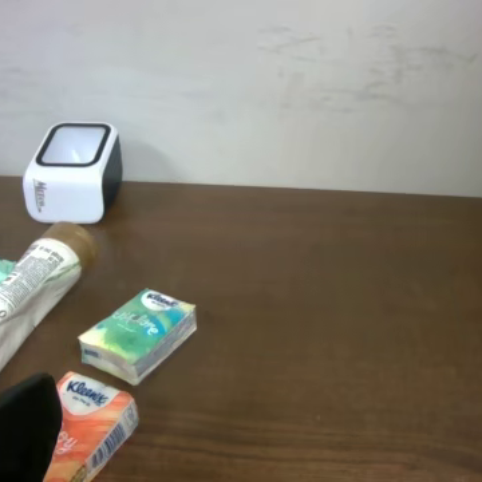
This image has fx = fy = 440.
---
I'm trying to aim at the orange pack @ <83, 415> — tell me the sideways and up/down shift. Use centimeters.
About 11.4 cm to the left and 13.1 cm down.

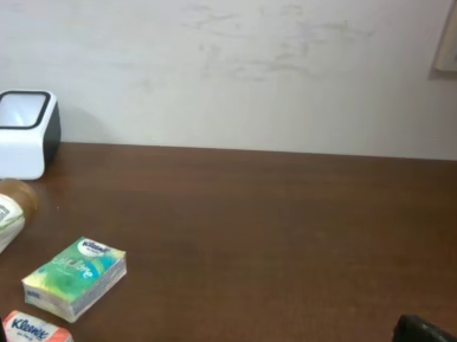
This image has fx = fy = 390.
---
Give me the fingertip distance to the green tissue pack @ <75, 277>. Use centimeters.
That's about 24.2 cm.

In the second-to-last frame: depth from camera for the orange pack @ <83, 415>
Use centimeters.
It's roughly 25.7 cm from the lens.

